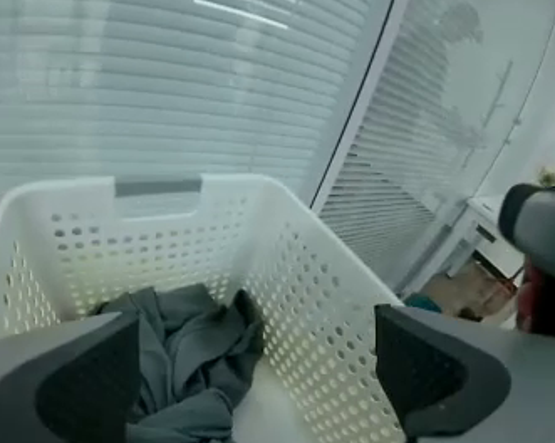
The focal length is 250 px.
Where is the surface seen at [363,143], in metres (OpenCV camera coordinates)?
(0.190, -0.168, 0.525)

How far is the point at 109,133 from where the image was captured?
0.311m

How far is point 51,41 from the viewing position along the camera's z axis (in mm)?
192

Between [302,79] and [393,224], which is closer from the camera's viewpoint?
[302,79]

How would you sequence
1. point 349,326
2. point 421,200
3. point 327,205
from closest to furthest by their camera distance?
1. point 349,326
2. point 327,205
3. point 421,200

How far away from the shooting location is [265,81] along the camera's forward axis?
1.198 feet

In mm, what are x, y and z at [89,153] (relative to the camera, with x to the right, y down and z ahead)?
(-282, -96, 314)

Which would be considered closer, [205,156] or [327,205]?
[205,156]

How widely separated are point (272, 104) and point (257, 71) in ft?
0.217

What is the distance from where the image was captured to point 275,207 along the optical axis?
284mm

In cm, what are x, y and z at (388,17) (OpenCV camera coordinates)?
(19.7, -34.4, 33.5)

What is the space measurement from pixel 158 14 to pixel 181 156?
0.719 feet

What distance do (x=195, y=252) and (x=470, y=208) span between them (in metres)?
1.292

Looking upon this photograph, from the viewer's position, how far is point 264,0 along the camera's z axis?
275 millimetres

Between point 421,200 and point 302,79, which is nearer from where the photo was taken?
point 302,79

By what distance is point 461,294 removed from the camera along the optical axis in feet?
5.919

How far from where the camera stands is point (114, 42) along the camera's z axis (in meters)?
0.234

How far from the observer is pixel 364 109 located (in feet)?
1.462

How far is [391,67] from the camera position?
1.372ft

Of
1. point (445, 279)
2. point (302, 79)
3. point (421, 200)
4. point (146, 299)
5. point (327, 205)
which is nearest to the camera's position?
point (146, 299)

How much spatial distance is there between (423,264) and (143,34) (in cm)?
156.1

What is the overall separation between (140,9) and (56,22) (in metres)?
0.106

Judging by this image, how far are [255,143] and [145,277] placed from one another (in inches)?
11.44
